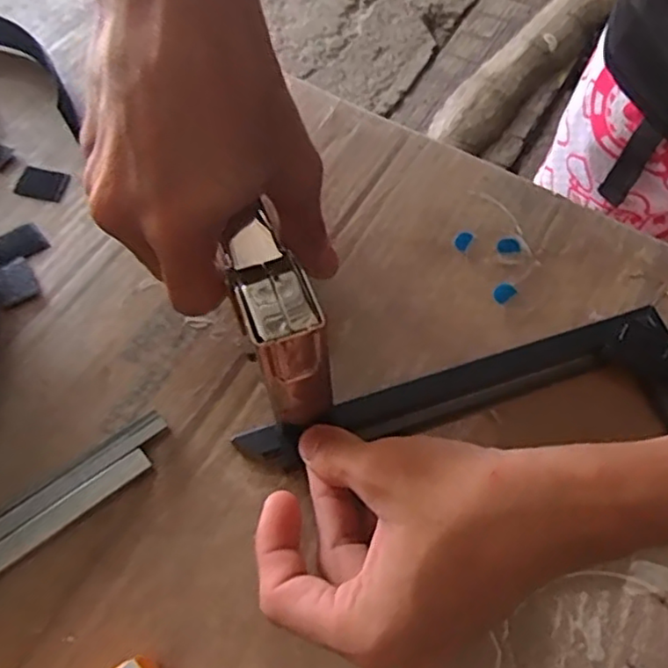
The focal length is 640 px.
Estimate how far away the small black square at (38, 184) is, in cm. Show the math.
Opposite edges: (18, 179), (66, 189)
True size ≈ 2.6 cm
Size in pixels = √((66 - 18)² + (189 - 179)²) = 49 px
Depth = focal length × true size / size in pixels = 640 × 2.6 / 49 = 34.0 cm
